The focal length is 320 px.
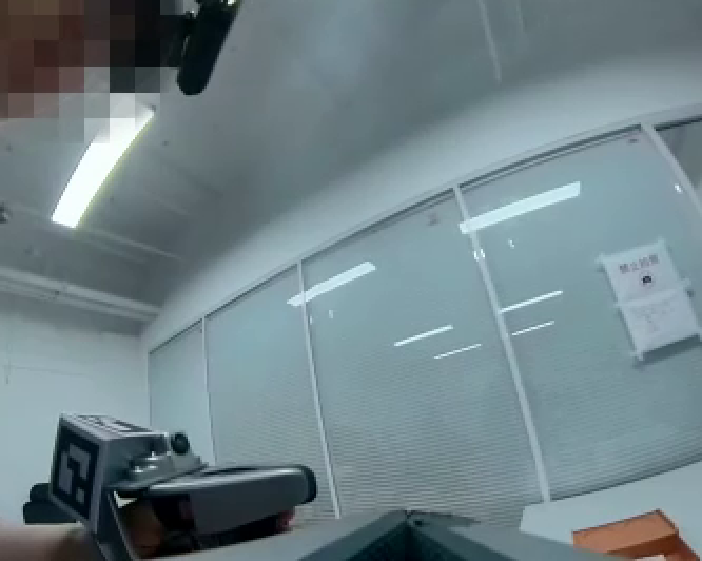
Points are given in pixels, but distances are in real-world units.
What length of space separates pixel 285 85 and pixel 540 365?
2.626 meters

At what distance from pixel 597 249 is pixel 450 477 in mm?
1296

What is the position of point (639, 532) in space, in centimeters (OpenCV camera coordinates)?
(65.4, 55.2, 39.3)

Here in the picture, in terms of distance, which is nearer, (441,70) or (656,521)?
(656,521)

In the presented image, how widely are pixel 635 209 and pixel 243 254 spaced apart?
102.86 inches

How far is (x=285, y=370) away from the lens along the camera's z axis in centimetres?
197.8

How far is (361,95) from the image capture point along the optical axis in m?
2.452

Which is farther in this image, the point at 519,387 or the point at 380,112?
the point at 380,112

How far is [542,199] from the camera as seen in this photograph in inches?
57.71

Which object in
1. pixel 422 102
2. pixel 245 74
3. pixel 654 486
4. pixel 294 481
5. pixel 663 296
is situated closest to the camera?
pixel 294 481

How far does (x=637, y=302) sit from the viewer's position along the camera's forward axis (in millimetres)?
1056

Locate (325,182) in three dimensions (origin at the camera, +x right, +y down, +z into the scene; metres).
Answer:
(-0.187, -0.704, 2.332)

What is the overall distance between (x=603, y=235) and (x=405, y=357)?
115.6cm

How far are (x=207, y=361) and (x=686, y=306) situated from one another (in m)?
3.085

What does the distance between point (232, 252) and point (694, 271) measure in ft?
9.973

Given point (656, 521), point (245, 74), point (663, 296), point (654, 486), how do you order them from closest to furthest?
point (656, 521) < point (654, 486) < point (663, 296) < point (245, 74)

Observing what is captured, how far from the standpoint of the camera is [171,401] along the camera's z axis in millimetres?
2650

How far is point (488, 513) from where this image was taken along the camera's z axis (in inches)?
42.53

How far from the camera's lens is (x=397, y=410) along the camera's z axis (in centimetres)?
149.6

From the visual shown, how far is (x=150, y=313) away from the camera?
10.449 ft

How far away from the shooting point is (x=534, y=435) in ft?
3.643

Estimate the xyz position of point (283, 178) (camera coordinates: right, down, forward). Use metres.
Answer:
(-0.548, -0.829, 2.623)

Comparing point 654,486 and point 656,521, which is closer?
point 656,521
